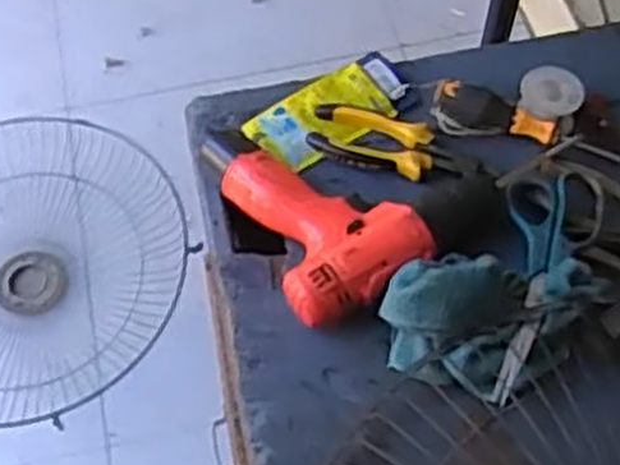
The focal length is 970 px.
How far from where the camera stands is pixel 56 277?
1.55 m

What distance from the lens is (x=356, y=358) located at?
2.493ft

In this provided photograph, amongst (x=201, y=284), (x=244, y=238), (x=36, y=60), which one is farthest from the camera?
(x=36, y=60)

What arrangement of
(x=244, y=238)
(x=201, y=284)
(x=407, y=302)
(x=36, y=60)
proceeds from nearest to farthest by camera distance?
(x=407, y=302) < (x=244, y=238) < (x=201, y=284) < (x=36, y=60)

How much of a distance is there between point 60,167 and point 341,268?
0.98 meters

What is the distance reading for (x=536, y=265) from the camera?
30.02 inches

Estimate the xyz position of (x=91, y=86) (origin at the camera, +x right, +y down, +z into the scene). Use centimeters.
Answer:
(-41.6, -27.7, 179.8)

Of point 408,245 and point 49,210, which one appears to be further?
point 49,210

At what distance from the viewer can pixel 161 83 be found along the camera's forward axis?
68.62 inches

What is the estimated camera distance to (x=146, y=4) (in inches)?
80.83

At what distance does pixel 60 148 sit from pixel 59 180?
56 millimetres

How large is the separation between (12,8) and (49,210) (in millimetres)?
573

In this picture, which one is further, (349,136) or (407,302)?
(349,136)

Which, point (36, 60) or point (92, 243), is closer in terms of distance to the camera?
point (92, 243)

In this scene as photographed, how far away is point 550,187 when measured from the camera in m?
0.80

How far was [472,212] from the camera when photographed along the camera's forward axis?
81.0 cm

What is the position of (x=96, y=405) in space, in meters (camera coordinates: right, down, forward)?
(-0.308, 0.247, 1.404)

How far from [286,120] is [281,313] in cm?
18.8

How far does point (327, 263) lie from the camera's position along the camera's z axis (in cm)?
73.8

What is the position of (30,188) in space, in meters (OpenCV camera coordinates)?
(-0.473, -0.074, 1.607)

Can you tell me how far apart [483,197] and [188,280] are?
76.1 centimetres

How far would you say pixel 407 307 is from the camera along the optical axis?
72.2cm

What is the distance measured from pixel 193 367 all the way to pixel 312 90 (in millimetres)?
659
